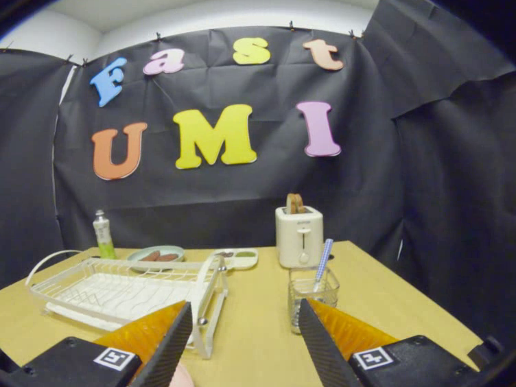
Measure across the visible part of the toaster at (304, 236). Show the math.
Physical size ≈ 13.0 cm
Endpoints: (276, 237), (322, 236)
Size in pixels = √((322 - 276)² + (237 - 236)²) = 46 px
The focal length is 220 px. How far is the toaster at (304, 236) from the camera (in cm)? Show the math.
Depth = focal length · physical size / size in pixels = 220 · 13.0 / 46 = 62.2 cm
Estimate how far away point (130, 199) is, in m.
0.941
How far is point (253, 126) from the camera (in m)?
0.888
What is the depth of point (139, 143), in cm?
90.4
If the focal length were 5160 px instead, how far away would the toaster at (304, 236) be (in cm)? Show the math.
Depth = focal length · physical size / size in pixels = 5160 · 13.0 / 46 = 1458.3 cm
